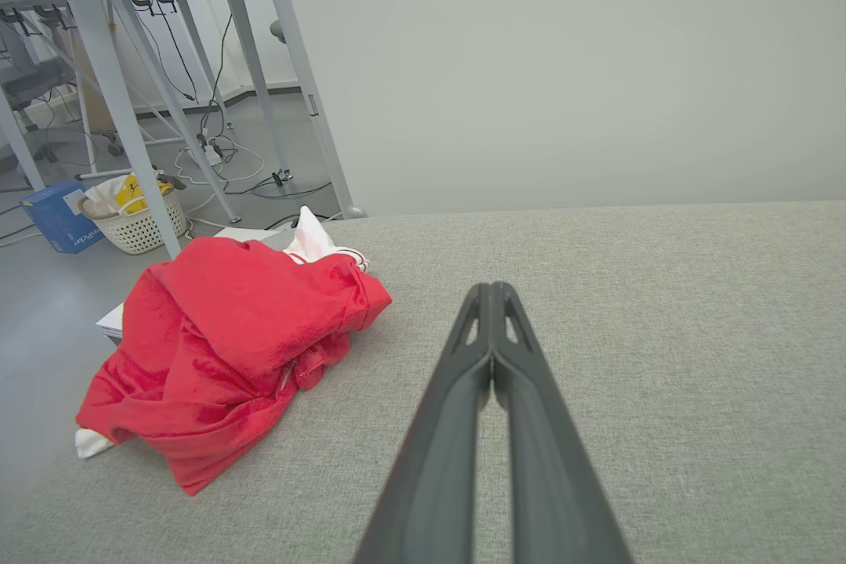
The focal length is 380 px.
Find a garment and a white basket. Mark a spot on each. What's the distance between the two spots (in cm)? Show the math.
Garment: at (226, 345), depth: about 23.8 cm
White basket: at (136, 218), depth: about 113.1 cm
Difference in the image plane: about 89.8 cm
Depth difference = 113.1 - 23.8 = 89.3 cm
Straight-line distance = sqrt(difference in the image plane^2 + depth difference^2) = sqrt(89.8^2 + 89.3^2) = 126.6 cm
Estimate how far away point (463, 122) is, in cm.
62.9
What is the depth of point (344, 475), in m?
0.223
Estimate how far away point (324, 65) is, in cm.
59.6
